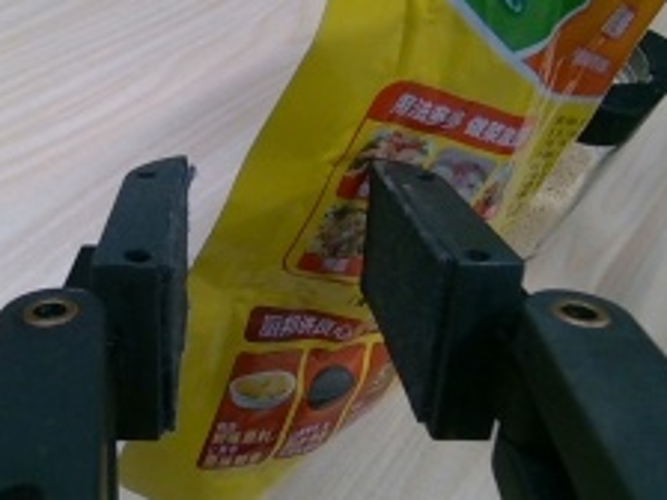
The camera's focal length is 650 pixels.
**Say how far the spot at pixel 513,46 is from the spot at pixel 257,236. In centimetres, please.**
5.9 centimetres

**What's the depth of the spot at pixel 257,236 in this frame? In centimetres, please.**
10.7 centimetres

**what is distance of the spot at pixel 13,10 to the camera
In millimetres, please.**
306 millimetres

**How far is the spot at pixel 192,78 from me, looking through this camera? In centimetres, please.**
30.6 centimetres

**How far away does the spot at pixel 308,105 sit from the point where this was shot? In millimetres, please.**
98 millimetres

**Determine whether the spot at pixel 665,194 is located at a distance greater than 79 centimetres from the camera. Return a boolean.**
false

